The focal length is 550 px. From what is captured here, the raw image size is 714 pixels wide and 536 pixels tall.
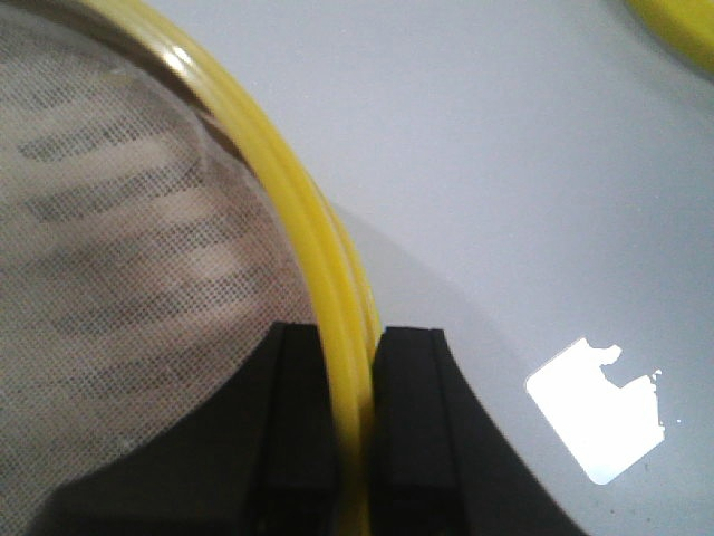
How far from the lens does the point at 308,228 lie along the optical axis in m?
0.097

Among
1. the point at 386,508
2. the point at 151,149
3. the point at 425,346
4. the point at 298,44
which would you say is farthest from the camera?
the point at 298,44

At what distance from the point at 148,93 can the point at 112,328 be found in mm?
61

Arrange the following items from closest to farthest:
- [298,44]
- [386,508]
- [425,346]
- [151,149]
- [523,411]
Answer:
[386,508] → [425,346] → [151,149] → [523,411] → [298,44]

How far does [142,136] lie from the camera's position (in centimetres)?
14.0

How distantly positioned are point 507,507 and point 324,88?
206 millimetres

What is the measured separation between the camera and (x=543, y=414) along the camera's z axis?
0.732ft

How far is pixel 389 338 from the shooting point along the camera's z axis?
108 mm

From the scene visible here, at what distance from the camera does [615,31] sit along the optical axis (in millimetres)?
249

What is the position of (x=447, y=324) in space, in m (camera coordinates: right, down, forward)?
(0.038, 0.034, 0.229)

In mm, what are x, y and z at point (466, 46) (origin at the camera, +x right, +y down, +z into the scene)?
(49, -89, 247)

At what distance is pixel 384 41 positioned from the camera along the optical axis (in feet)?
0.813

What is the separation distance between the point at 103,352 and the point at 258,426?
8.5cm

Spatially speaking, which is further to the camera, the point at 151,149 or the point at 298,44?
the point at 298,44

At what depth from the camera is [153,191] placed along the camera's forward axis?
0.463ft

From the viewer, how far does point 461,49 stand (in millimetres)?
247

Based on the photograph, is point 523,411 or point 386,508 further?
point 523,411

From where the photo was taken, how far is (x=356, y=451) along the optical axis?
8.9cm

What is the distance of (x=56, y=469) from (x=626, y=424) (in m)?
0.203

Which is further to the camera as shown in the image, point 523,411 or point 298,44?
point 298,44

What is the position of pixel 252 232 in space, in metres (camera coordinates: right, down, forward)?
(-0.027, -0.003, 0.140)

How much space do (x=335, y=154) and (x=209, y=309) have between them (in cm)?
11.7

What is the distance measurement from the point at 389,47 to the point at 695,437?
207 millimetres
